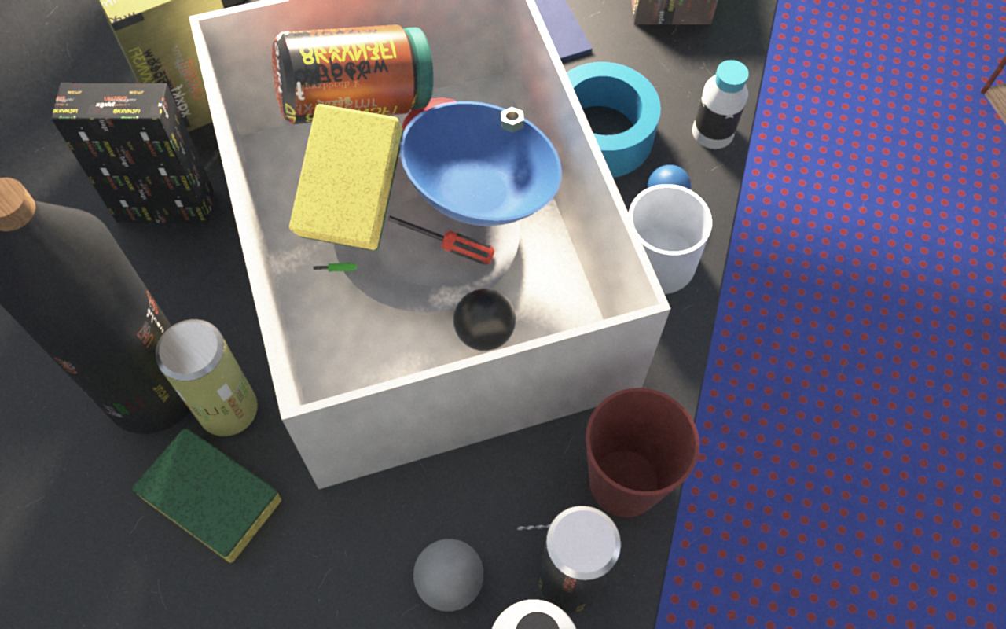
### Which of the sponge seen at (346, 178) or the mug seen at (671, 230) is the shorter distance from the camera? Return JSON.
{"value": "sponge"}

### Which is nearest the camera out of the spot at pixel (562, 52) and the nut seen at (512, 115)? Return JSON.
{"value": "nut seen at (512, 115)"}

### If you measured from the camera, how much farther would the spot at pixel (614, 148) be than the spot at pixel (625, 391)? In inches, please. Return JSON.
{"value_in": 7.2}

### Quick one: depth of the plug seen at (337, 266)? In inches, please. Return JSON.
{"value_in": 36.0}

### The spot at pixel (97, 79) is how far from the camera? In inches, please. Return JSON.
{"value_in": 41.5}

### I'm wondering how far the nut seen at (512, 115) is from the spot at pixel (34, 83). In inches, please. Return JSON.
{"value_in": 21.2}

### Distance of the spot at pixel (34, 83) from the lens? In inches, please. Return JSON.
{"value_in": 41.3}

### Camera-to-spot at pixel (277, 206) range? In inches, please. Return JSON.
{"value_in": 38.5}

